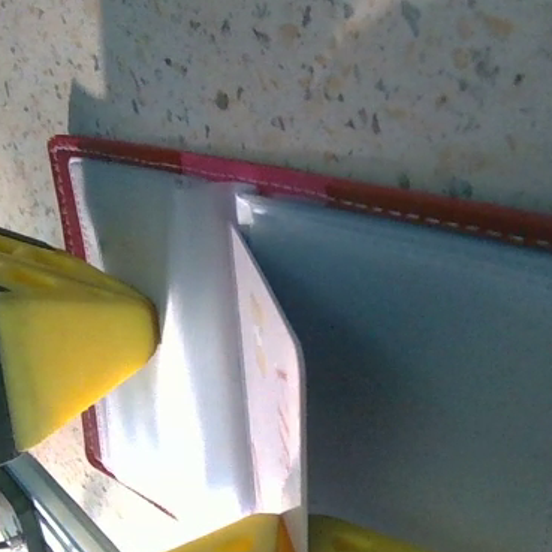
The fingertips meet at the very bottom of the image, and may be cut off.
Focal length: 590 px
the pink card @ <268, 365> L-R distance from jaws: 0.4 cm to the left
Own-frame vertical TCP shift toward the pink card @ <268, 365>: Up
